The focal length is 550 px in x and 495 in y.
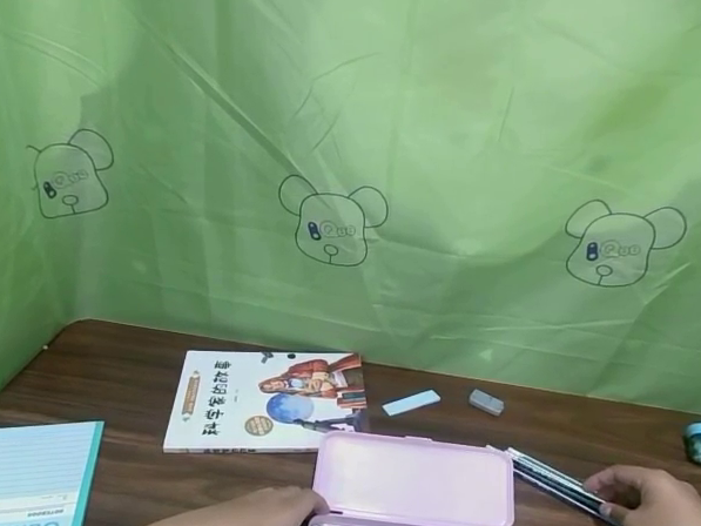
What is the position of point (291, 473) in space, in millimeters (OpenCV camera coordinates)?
(-62, 245, 549)

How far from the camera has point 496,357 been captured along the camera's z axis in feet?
2.331

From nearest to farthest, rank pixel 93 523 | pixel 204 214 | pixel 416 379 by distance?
pixel 93 523 < pixel 204 214 < pixel 416 379

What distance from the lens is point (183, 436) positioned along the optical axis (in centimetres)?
58.5

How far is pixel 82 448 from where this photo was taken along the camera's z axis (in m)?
0.562

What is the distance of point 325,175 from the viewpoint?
1.947 ft

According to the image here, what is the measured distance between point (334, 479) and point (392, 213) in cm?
31.6

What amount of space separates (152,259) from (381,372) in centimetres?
33.7

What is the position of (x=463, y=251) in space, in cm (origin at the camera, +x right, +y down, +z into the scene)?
(12.8, -1.4, 62.1)

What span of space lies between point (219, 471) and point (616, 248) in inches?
19.98

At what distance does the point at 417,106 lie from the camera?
0.544 m

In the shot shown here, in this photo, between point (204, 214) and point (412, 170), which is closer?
point (412, 170)

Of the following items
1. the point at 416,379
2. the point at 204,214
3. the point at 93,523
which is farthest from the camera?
the point at 416,379

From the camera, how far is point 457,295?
65.4 centimetres

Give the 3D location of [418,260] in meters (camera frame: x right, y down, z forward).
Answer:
(0.078, -0.002, 0.631)

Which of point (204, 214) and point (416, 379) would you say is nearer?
point (204, 214)

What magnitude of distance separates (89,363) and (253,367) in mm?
211

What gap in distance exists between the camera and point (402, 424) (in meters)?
0.640

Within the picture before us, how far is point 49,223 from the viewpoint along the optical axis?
650 mm

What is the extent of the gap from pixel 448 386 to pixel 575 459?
0.584ft

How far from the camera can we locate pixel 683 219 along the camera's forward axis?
1.899 feet

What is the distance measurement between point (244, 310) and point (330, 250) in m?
0.167
